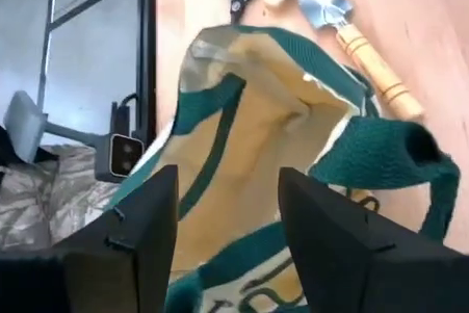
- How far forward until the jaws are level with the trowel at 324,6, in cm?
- 21.5 cm along the approach axis.
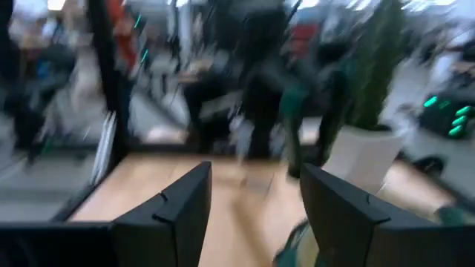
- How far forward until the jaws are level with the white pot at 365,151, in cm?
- 27.8 cm along the approach axis.
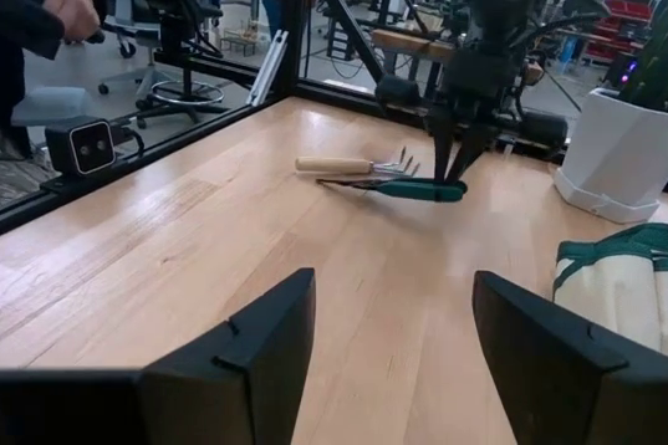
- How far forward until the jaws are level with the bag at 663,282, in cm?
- 10.3 cm along the approach axis.
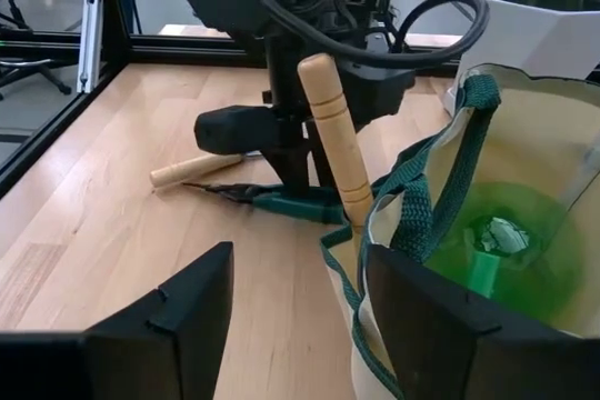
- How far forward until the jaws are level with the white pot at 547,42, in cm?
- 26.6 cm along the approach axis.
